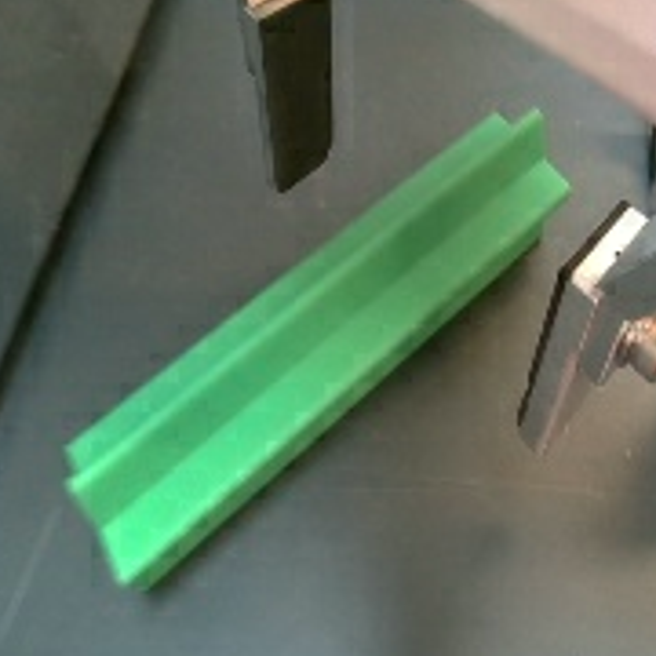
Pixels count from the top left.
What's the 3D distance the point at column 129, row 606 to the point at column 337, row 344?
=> 0.076 m
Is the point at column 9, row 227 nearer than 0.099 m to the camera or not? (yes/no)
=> No
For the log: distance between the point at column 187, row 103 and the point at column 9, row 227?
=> 0.079 m
